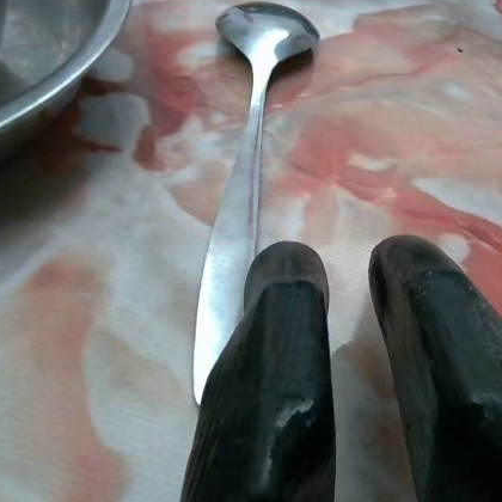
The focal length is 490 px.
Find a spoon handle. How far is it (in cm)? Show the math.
Location: (231, 253)
Endpoints: (213, 228), (256, 238)
Apparent size = √((256 − 213)² + (238 − 228)²) = 44 px
True size ≈ 1.2 cm
Distance from the camera = focal length × true size / apparent size = 490 × 1.2 / 44 = 13.4 cm
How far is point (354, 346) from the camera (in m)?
0.11
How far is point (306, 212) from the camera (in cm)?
14.0
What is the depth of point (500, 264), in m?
0.14
